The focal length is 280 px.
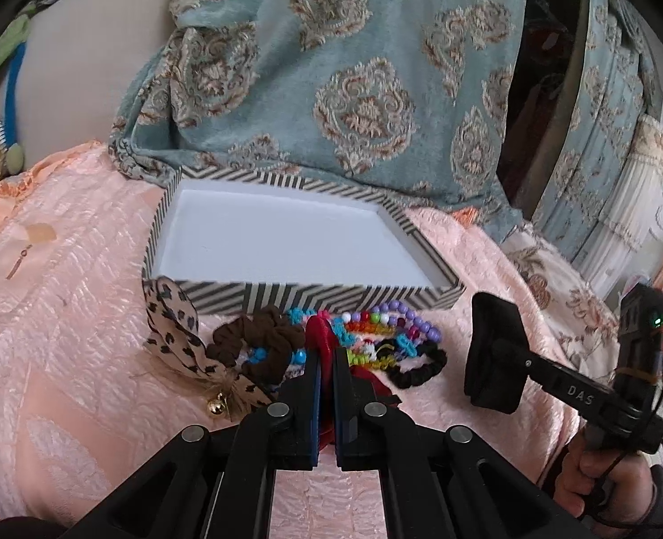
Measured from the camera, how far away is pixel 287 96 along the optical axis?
0.423 meters

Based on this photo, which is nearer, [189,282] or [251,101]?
[189,282]

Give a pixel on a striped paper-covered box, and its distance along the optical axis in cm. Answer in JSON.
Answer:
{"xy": [310, 295], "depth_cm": 21.8}

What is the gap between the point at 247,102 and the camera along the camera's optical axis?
407 millimetres

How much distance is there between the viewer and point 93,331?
0.140 meters

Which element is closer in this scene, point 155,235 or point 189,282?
point 189,282

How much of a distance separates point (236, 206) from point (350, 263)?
0.165 meters

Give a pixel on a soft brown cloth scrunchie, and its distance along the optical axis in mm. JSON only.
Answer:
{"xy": [256, 342], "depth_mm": 175}

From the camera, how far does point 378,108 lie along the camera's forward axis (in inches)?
18.57

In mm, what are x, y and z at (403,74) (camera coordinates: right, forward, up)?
(149, 448, 402)

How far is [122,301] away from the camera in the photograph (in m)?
0.173

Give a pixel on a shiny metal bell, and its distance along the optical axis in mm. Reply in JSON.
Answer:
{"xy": [217, 405], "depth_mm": 141}

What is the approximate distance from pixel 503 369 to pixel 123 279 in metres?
0.330

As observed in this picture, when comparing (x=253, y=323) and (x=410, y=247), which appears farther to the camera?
(x=410, y=247)

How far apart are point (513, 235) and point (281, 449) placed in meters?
0.721

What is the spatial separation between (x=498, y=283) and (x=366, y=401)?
455mm

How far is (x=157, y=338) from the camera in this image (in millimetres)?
142

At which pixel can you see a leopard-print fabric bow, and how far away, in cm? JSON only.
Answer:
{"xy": [172, 324], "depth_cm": 14.0}

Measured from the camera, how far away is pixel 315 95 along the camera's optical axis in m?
0.435

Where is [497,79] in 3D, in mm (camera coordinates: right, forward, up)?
(461, 524, 539)

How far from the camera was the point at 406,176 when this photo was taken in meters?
0.532
